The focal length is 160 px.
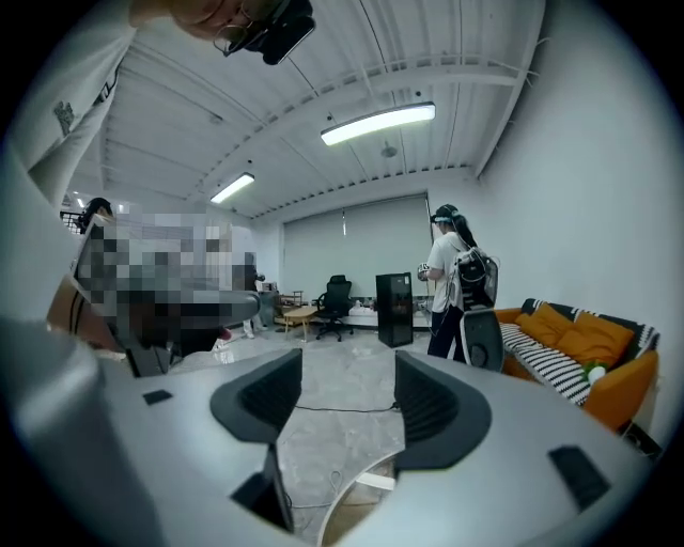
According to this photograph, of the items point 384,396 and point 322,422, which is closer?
point 322,422

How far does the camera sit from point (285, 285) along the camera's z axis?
167.25 inches

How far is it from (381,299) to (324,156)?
249.0 centimetres

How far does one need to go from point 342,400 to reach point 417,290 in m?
2.458

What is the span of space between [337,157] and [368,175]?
819mm

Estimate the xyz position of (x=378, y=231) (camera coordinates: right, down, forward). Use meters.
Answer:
(0.743, -0.895, 3.318)

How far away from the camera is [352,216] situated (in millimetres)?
3548

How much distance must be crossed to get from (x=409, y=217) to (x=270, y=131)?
280.2 cm

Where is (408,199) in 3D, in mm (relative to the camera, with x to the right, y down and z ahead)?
(1359, -1555, 3072)

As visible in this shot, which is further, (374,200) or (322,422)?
(374,200)

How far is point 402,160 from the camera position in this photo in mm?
2402

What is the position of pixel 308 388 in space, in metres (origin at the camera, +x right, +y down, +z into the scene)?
(-0.349, 1.133, 1.376)

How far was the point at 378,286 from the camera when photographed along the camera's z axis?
253.7cm

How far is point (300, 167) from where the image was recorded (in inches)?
98.22

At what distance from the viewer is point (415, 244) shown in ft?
9.967

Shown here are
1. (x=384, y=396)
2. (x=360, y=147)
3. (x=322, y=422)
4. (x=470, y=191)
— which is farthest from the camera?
(x=470, y=191)

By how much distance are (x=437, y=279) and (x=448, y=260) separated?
0.165 metres

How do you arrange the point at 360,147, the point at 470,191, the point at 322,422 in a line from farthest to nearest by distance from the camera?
the point at 470,191
the point at 360,147
the point at 322,422

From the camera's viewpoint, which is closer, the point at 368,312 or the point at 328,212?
the point at 368,312

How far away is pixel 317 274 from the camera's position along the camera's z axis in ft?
12.664

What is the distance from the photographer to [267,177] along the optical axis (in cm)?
266.3

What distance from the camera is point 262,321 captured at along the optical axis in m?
3.479

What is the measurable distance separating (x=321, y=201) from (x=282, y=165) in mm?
1345
